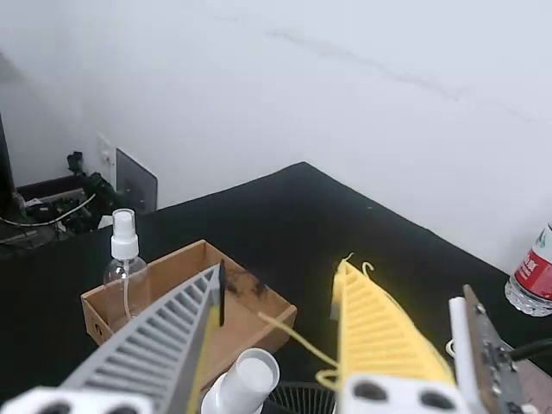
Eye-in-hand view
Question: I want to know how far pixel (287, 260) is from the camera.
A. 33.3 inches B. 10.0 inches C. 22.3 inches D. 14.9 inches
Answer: C.

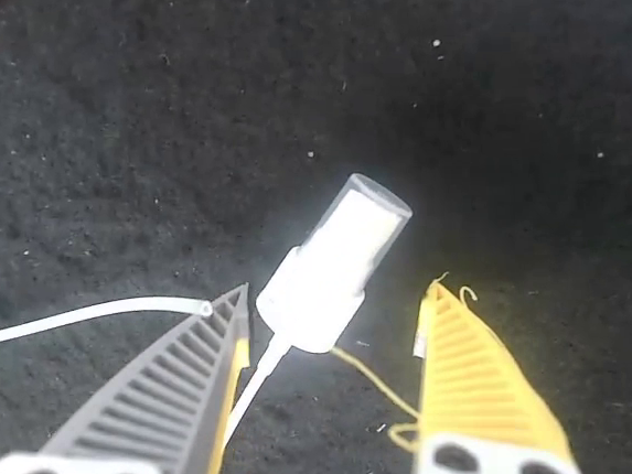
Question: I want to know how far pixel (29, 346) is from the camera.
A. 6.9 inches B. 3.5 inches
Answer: A.

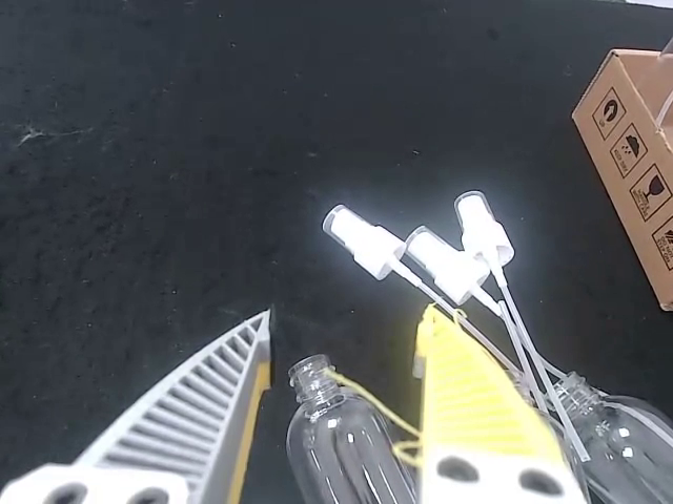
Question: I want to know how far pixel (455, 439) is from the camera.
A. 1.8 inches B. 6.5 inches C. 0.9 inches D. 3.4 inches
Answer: D.

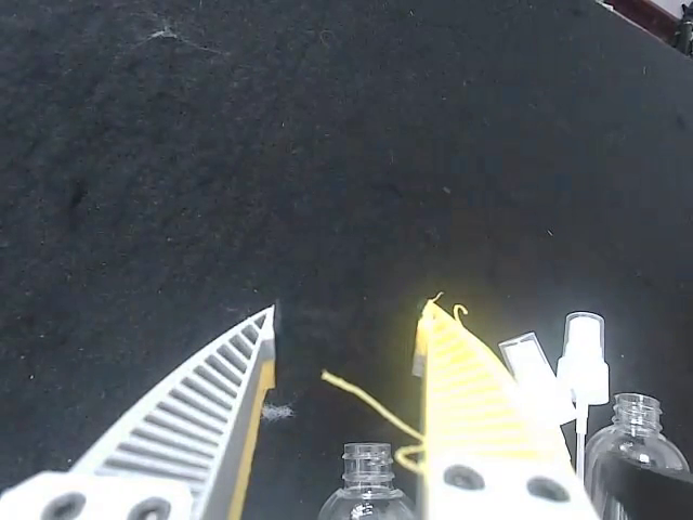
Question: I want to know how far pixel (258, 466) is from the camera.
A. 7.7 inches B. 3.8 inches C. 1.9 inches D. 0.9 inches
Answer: A.

